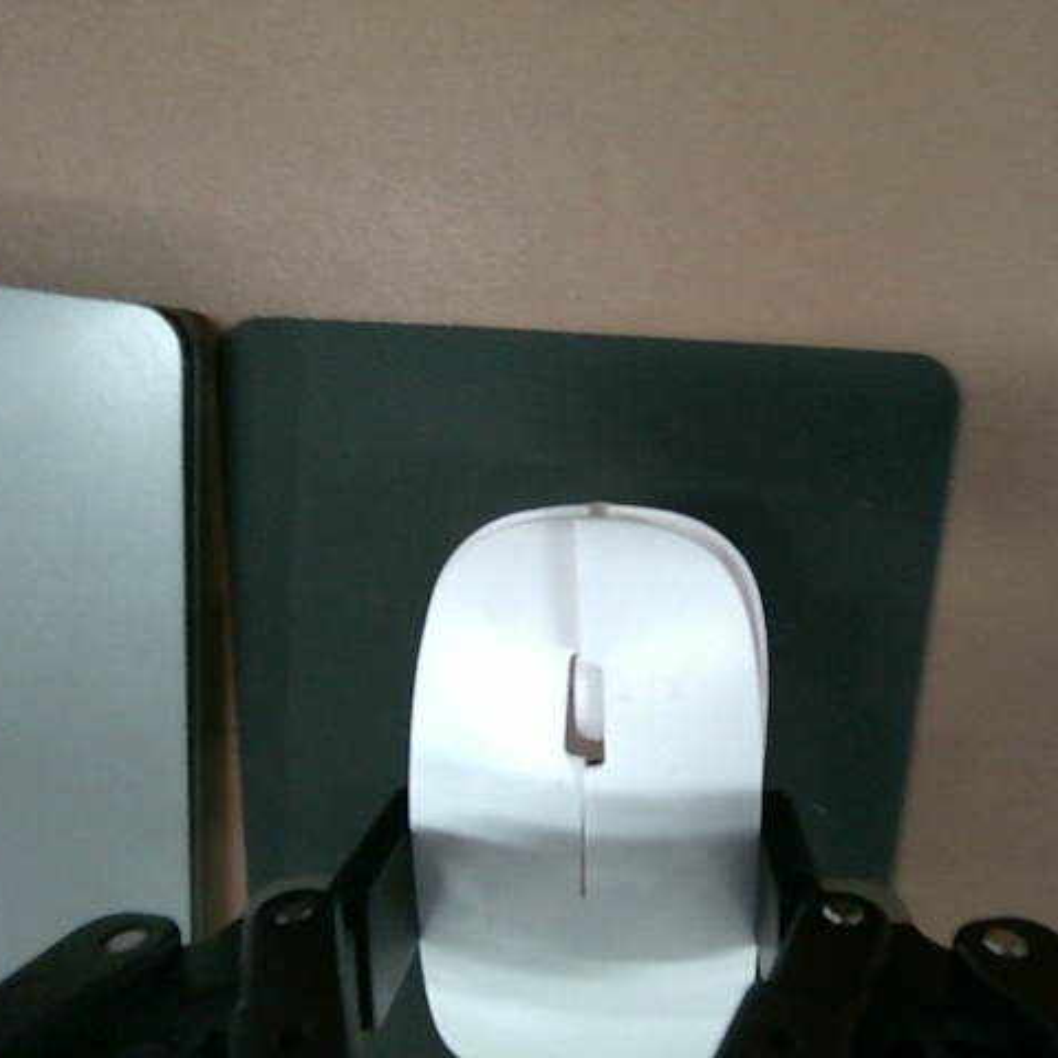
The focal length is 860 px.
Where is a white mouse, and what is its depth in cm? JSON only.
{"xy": [589, 695], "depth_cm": 12.8}
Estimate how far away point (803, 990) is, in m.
0.092
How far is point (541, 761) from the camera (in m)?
0.129
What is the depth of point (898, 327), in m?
0.178
